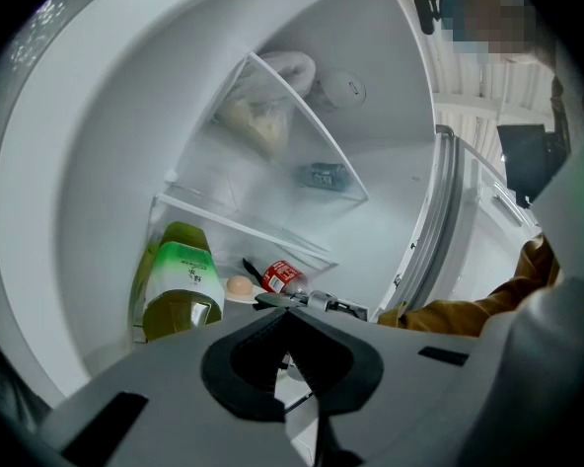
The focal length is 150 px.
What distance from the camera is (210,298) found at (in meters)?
0.130

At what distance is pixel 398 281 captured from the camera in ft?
0.940

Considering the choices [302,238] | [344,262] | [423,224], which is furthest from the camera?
[302,238]

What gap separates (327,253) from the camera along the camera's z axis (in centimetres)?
42.6

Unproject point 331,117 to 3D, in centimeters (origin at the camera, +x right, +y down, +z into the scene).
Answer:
(12.9, -36.9, 39.9)

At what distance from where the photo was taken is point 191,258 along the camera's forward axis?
16.0cm

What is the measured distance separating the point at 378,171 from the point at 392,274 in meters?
0.287

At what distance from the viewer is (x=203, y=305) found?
120 mm

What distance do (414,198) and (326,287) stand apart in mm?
327

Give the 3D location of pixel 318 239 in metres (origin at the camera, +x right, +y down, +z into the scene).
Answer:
(0.081, 0.018, 0.458)

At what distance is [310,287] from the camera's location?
427mm

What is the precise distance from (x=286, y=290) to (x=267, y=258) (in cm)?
23.6

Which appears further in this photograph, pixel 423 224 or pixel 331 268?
pixel 331 268

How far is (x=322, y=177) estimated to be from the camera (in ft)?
1.438

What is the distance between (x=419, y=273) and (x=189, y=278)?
0.400m

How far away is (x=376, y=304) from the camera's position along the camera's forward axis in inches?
11.90
